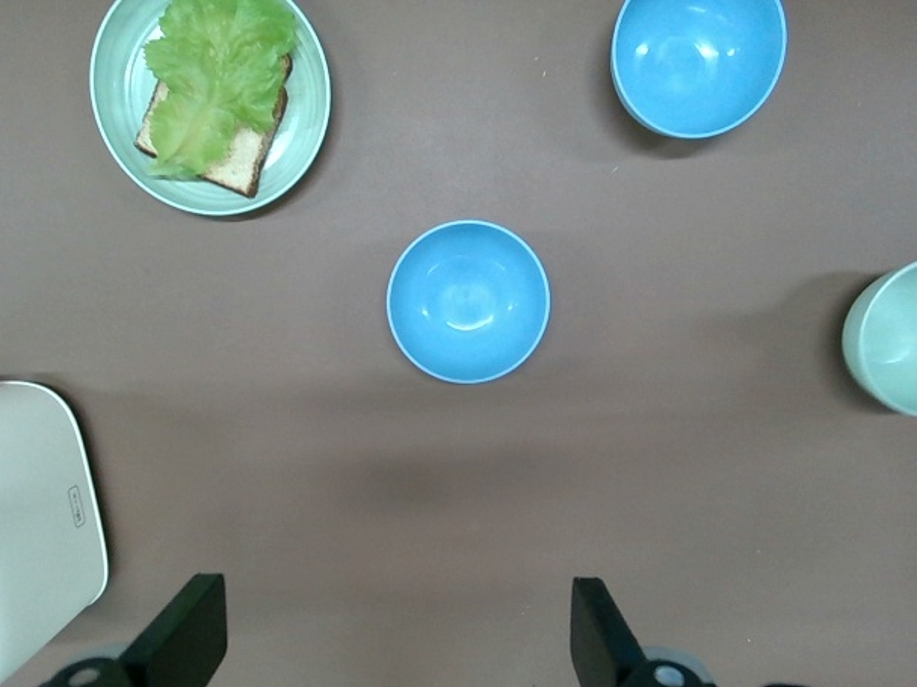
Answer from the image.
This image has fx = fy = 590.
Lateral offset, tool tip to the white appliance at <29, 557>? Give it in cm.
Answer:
left: 31.5 cm
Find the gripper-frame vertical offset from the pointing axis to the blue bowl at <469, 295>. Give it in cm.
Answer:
up: 9.6 cm
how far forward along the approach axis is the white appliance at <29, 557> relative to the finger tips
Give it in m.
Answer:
roughly 0.287 m
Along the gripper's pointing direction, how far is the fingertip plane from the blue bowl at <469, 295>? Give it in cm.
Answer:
roughly 36.8 cm
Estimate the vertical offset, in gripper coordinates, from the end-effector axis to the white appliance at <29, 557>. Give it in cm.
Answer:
down: 11.4 cm
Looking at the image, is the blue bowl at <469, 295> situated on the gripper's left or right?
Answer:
right
